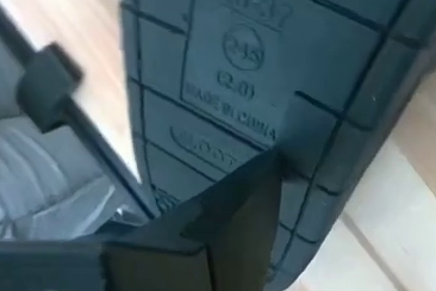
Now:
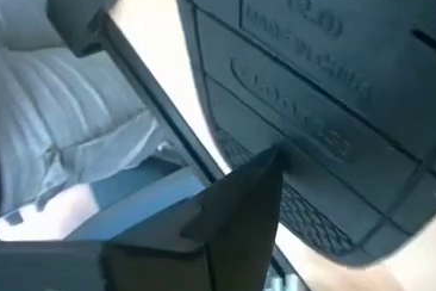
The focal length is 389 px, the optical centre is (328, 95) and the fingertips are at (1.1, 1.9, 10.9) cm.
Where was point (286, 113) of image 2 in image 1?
[215, 162]
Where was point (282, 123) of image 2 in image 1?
[212, 171]
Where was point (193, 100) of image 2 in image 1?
[133, 165]
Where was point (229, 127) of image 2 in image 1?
[165, 184]
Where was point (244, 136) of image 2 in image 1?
[179, 190]
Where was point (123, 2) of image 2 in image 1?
[84, 86]
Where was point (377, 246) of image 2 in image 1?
[291, 263]
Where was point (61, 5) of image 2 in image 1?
[29, 92]
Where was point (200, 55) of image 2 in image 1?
[143, 125]
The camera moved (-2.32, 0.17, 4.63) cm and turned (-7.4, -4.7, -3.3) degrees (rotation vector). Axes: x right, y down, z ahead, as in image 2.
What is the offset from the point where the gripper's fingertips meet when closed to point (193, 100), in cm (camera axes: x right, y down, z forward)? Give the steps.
Match in image 1: (133, 165)
Lens distortion: too large to triangulate
Depth ≈ 17.0 cm
Right of the camera = (x − centre x) × depth ÷ focal length = (193 − 328) × 17.0 ÷ 389 = -5.9 cm
Down from the camera = (y − centre y) × depth ÷ focal length = (100 − 95) × 17.0 ÷ 389 = 0.2 cm
From the fingertips = (right, down, depth) − fingertips = (-5.9, 0.2, 17.0) − (1.1, 1.9, 10.9) = (-7.0, -1.7, 6.1) cm
Is that point where the fingertips would close? no
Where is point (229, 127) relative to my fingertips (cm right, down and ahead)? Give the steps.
Match in image 1: (165, 184)
Lens distortion: small
With the camera's turn undone = (165, 184) rotated by (7.4, 4.7, 3.3) degrees = (201, 122)
Shift in x = 201 − 229 = -28 px
Pixels from centre = 201 − 328 = -127 px
Depth = (focal length × move right − pixels from centre × move ahead) ÷ shift = (389 × (-2.32) − (-127) × 4.63) ÷ (-28) = (-902.48 − (-588.01)) ÷ (-28) = -314.47 ÷ (-28) = 11.2 cm
Right of the camera = (x − centre x) × depth ÷ focal length = (229 − 328) × 11.2 ÷ 389 = -2.9 cm
Down from the camera = (y − centre y) × depth ÷ focal length = (127 − 95) × 11.2 ÷ 389 = 0.9 cm
From the fingertips = (right, down, depth) − fingertips = (-2.9, 0.9, 11.2) − (1.1, 1.9, 10.9) = (-4.0, -1.0, 0.3) cm
Is that point where the fingertips would close? maybe
